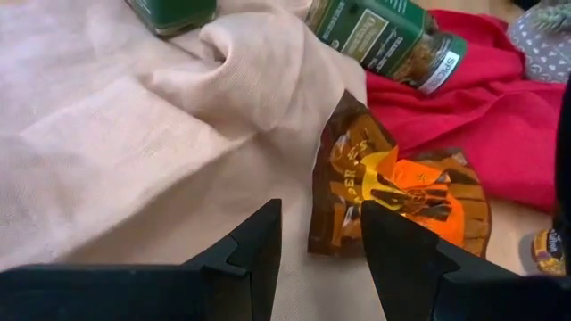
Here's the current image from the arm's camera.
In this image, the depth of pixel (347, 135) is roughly 12.8 centimetres.
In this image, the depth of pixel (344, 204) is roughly 12.1 centimetres.
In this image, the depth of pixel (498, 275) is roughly 5.6 centimetres.
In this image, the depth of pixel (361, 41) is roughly 19.7 centimetres.
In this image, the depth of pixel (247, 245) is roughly 6.8 centimetres.
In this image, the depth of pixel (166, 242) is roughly 10.9 centimetres.
